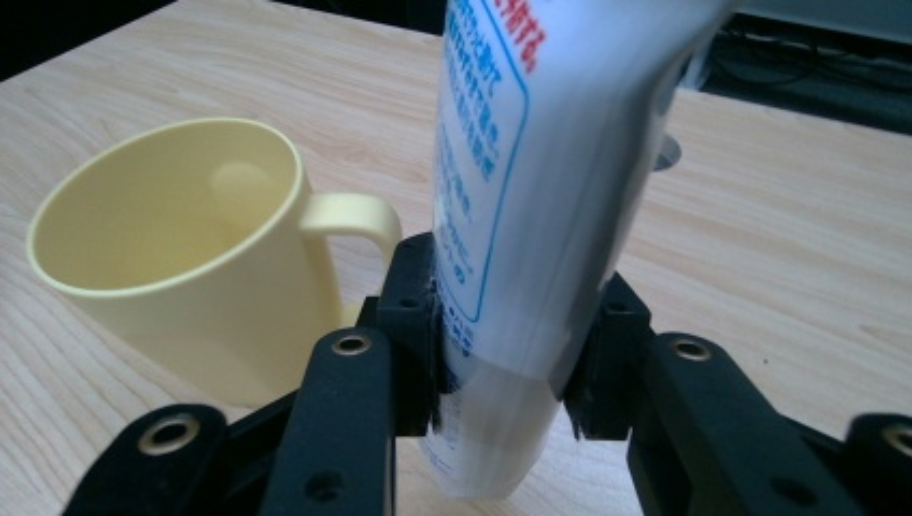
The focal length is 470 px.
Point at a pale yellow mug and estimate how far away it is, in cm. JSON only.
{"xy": [183, 259], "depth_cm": 20.5}
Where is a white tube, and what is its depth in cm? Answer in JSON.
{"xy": [528, 183], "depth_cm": 5.3}
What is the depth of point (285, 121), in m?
0.359
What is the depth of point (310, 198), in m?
0.160
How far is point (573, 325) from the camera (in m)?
0.070
